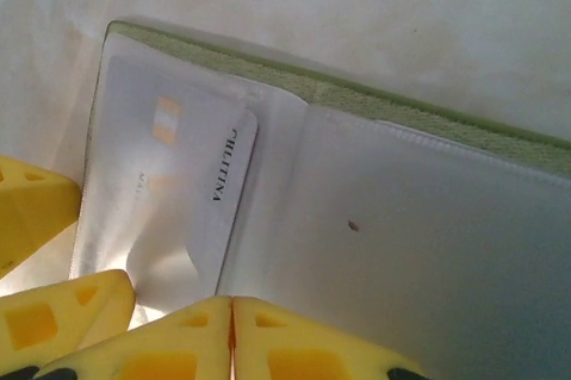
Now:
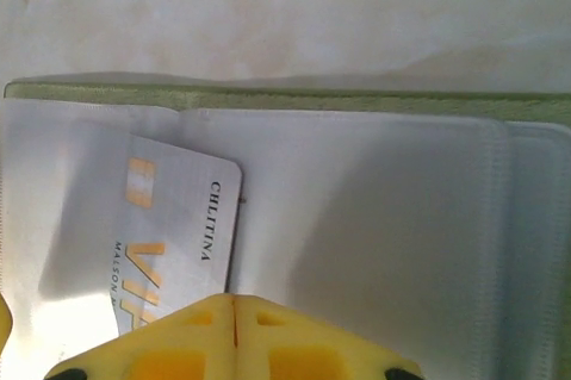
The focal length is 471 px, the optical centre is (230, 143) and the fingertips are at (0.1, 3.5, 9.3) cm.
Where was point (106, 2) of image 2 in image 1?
out of view
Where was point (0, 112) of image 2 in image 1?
[97, 67]
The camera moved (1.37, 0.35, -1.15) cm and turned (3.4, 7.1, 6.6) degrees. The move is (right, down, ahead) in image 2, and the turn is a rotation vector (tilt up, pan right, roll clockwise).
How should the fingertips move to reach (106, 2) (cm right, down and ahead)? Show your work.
In image 1: out of view, so can't triangulate
Estimated depth: about 12.9 cm
Right of the camera = (x - centre x) * depth / focal length = (106 - 230) * 12.9 / 471 = -3.4 cm
Down from the camera = (y - centre y) * depth / focal length = (2 - 143) * 12.9 / 471 = -3.9 cm
From the fingertips = (right, down, depth) - fingertips = (-3.4, -3.9, 12.9) - (0.1, 3.5, 9.3) = (-3.5, -7.4, 3.6) cm
Between the fingers? no
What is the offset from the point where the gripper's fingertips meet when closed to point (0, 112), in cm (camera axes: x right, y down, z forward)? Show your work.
In image 1: (97, 67)
Lens distortion: small
Corrected for the turn = (97, 67) rotated by (-3.4, -7.1, -6.6) degrees = (26, 112)
Shift in x = 26 - 0 = 26 px
Pixels from centre = 26 - 230 = -204 px
Depth = (focal length * move right - pixels from centre * move ahead) / shift = (471 * 1.37 - (-204) * (-1.15)) / 26 = (645.27 - 234.6) / 26 = 410.67 / 26 = 15.8 cm
Right of the camera = (x - centre x) * depth / focal length = (0 - 230) * 15.8 / 471 = -7.7 cm
Down from the camera = (y - centre y) * depth / focal length = (112 - 143) * 15.8 / 471 = -1.0 cm
From the fingertips = (right, down, depth) - fingertips = (-7.7, -1.0, 15.8) - (0.1, 3.5, 9.3) = (-7.8, -4.5, 6.5) cm
Between the fingers? no
